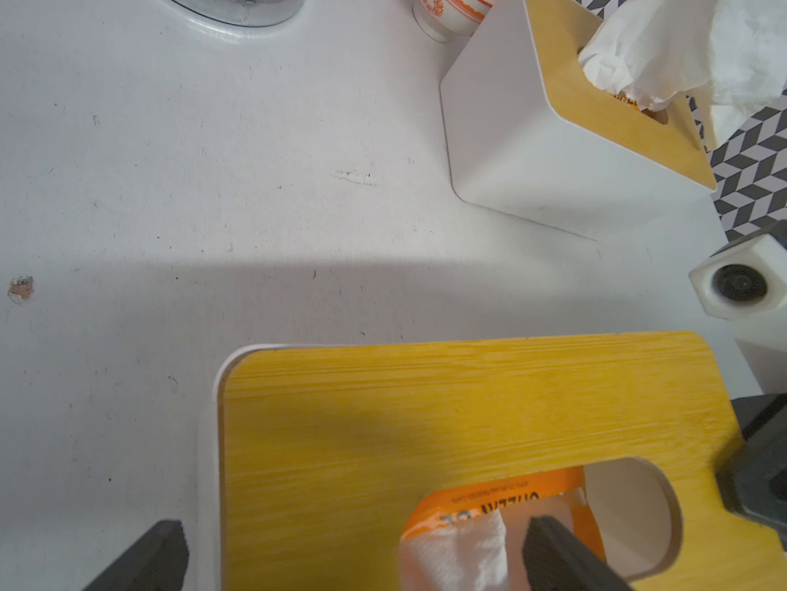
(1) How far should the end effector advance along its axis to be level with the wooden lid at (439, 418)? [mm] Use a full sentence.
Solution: The wooden lid at (439, 418) lies ahead of the gripper tips, along the gripper axis, by 41 mm.
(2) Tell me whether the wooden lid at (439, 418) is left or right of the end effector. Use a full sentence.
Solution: The wooden lid at (439, 418) is positioned to the gripper's right.
